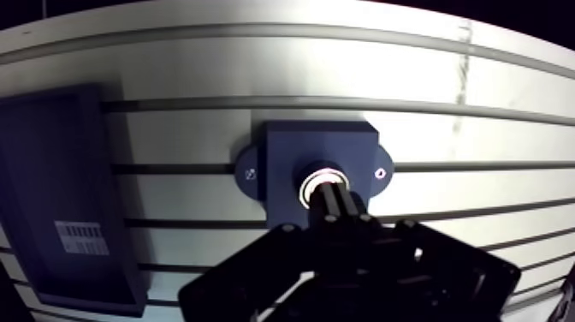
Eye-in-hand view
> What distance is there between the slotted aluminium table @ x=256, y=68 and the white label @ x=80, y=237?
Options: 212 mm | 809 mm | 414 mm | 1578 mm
212 mm
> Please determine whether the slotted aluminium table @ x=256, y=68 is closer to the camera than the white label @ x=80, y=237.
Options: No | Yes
Yes
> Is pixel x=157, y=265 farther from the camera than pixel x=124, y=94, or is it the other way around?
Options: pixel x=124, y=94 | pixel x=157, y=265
pixel x=157, y=265
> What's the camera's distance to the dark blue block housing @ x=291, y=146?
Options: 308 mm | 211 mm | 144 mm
211 mm
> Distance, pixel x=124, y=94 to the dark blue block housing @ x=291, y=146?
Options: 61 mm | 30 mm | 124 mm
124 mm
